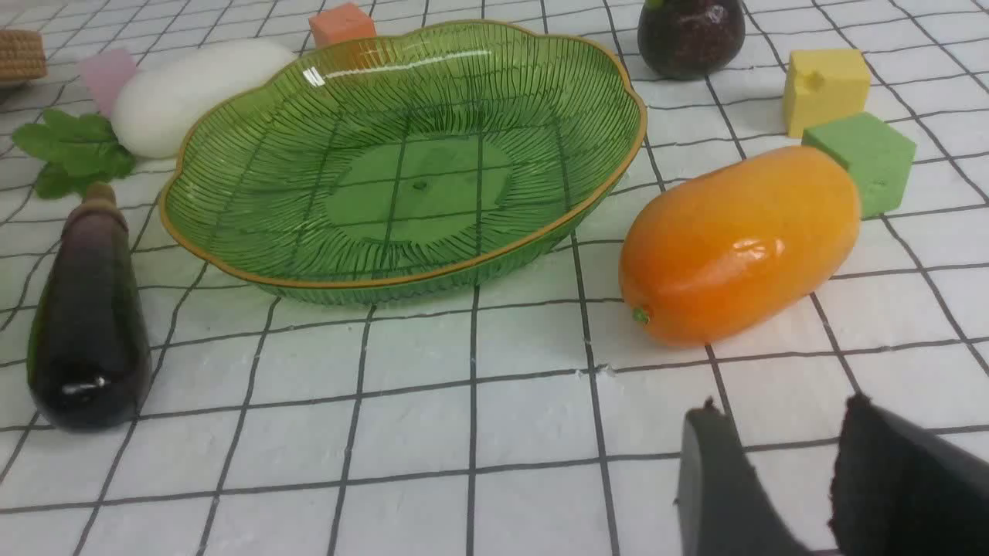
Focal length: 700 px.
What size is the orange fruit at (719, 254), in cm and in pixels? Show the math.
Real size ≈ 10.4 cm
Edge pixels: (626, 303), (854, 184)
Apparent size = √((854 − 626)² + (303 − 184)²) = 257 px
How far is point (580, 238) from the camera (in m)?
0.342
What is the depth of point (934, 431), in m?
0.240
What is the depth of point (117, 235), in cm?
35.4
